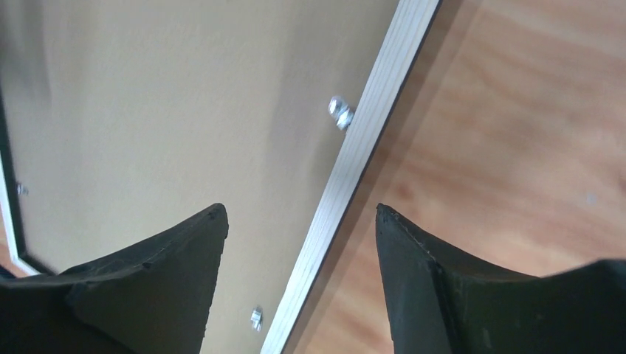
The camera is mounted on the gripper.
Relative to the gripper, is the board at pixel (184, 111) on the left? Answer: yes
How far ahead, along the approach direction, is the board at pixel (184, 111) from the gripper fingers? Tell me briefly. Answer: Roughly 0.090 meters ahead of the tips.
